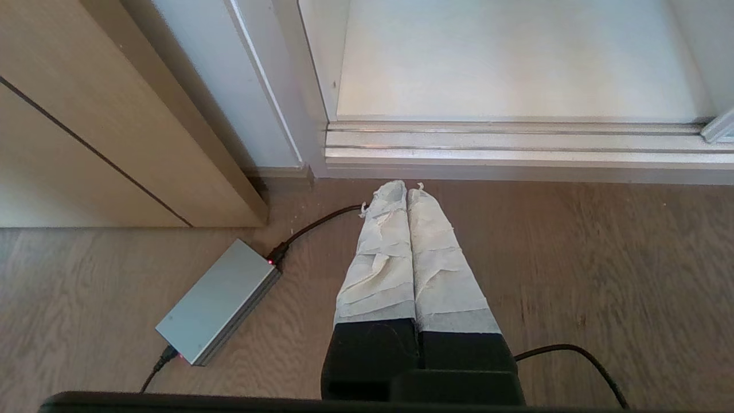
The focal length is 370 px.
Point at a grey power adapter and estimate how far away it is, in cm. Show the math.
Pixel: (221, 301)
Endpoints: (193, 285), (240, 324)
Size in pixels = √((240 − 193)² + (324 − 285)²) = 61 px
Actual size ≈ 11.3 cm
Depth = focal length × actual size / size in pixels = 370 × 11.3 / 61 = 68.5 cm
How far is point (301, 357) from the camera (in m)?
0.667
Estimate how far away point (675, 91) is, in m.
0.788
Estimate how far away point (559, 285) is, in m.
0.704
